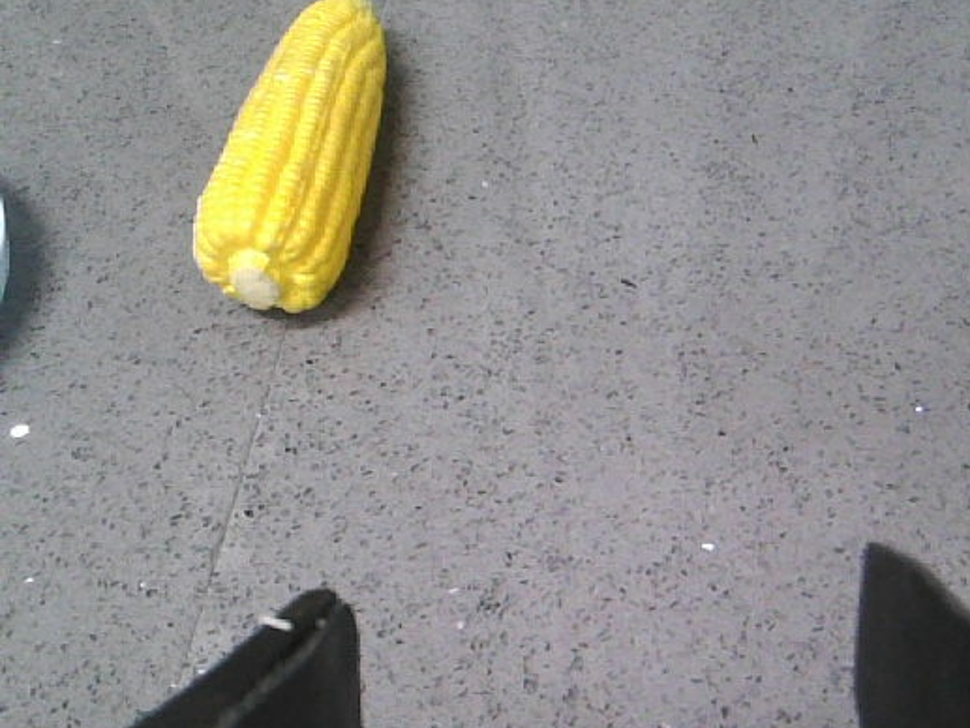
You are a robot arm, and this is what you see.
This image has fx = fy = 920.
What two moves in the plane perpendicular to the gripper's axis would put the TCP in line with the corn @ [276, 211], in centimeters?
10.9 cm to the left; 2.1 cm up
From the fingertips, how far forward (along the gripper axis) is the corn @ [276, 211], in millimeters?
approximately 209 mm
